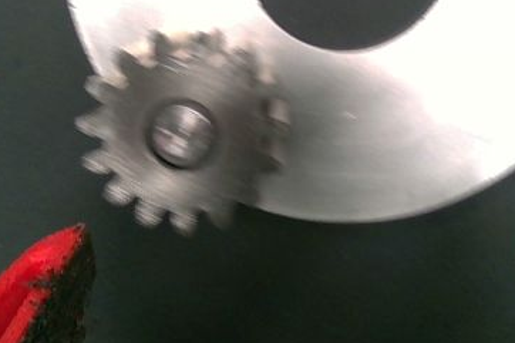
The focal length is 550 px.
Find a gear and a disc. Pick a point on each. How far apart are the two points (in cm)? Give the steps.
Gear: at (191, 121), depth ≈ 11.3 cm
Disc: at (413, 121), depth ≈ 13.8 cm
Offset in the image plane ≈ 5.3 cm
Depth offset = 13.8 − 11.3 = 2.5 cm
Total distance = √(offset in the image plane² + depth offset²) = √(5.3² + 2.5²) = 5.9 cm
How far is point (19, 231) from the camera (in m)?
0.151
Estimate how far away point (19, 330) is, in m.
0.071
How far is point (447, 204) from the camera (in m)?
0.142
